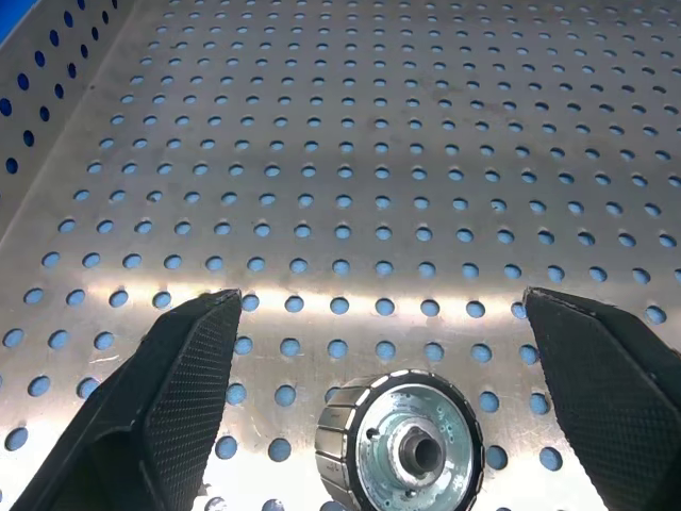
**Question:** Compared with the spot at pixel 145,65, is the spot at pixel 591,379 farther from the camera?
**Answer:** No.

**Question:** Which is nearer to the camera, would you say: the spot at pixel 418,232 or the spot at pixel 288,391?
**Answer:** spot at pixel 288,391

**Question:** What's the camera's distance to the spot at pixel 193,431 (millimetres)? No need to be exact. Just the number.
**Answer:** 73

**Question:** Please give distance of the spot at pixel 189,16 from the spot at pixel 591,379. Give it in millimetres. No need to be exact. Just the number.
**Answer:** 303

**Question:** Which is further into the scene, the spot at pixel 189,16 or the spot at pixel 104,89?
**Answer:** spot at pixel 189,16

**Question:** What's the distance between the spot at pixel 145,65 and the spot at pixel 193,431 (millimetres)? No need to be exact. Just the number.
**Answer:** 239

